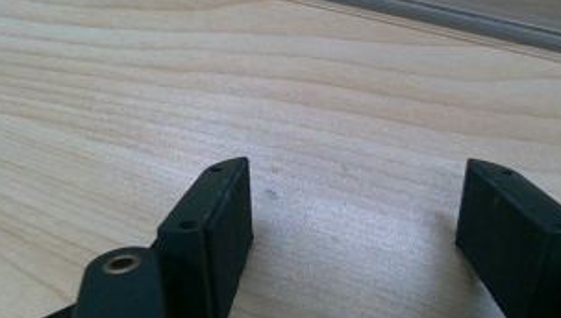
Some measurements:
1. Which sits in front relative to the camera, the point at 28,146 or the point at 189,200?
When the point at 28,146 and the point at 189,200 are compared by distance to the camera, the closer is the point at 189,200.
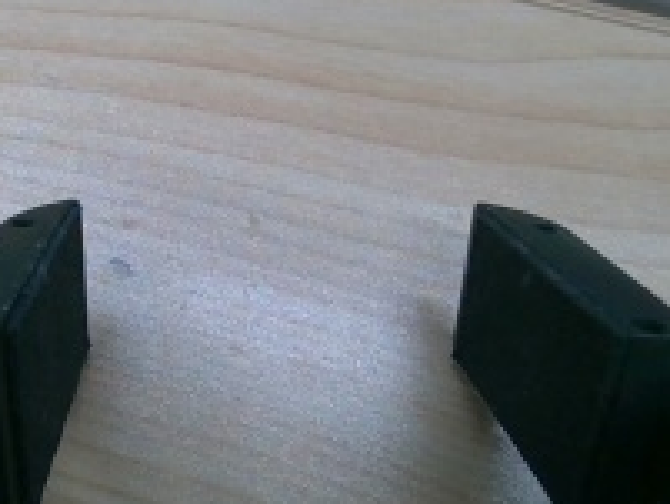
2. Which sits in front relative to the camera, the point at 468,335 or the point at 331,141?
When the point at 468,335 and the point at 331,141 are compared by distance to the camera, the closer is the point at 468,335.
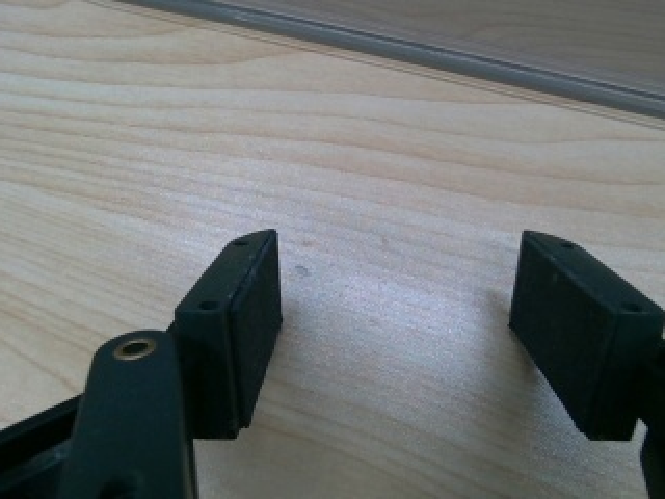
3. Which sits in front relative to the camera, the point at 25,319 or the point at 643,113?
When the point at 25,319 and the point at 643,113 are compared by distance to the camera, the closer is the point at 25,319.
